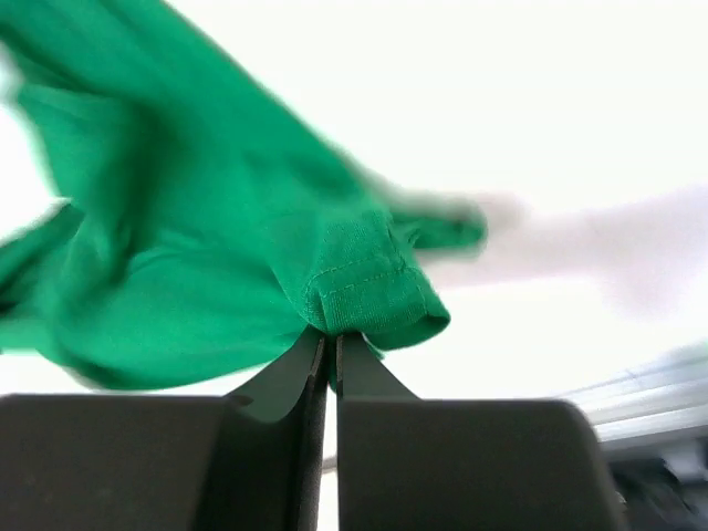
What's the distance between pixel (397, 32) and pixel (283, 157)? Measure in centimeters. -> 9.3 cm
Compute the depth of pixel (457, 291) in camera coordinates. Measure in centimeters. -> 28.4 cm
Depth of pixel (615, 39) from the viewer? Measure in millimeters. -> 193 mm
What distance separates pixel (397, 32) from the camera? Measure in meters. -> 0.230 m
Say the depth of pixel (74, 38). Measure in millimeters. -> 229 mm
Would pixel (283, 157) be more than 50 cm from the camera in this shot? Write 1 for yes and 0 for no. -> 0
